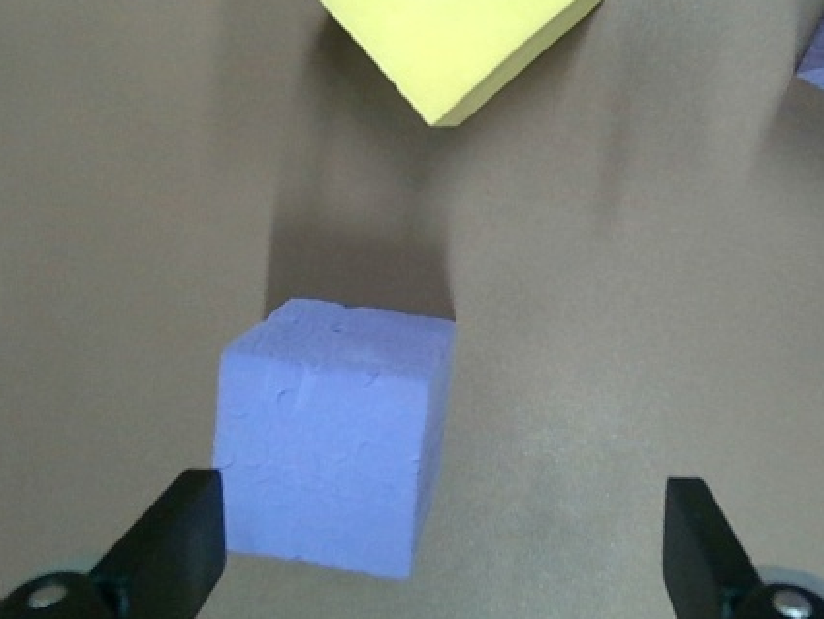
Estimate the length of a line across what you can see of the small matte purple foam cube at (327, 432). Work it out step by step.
True size ≈ 7.7 cm
Edge pixels: (308, 561), (346, 308)
Size in pixels = √((346 - 308)² + (561 - 308)²) = 256 px
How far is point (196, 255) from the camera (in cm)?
26.1
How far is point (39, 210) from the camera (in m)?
0.26
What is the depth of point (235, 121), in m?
0.25
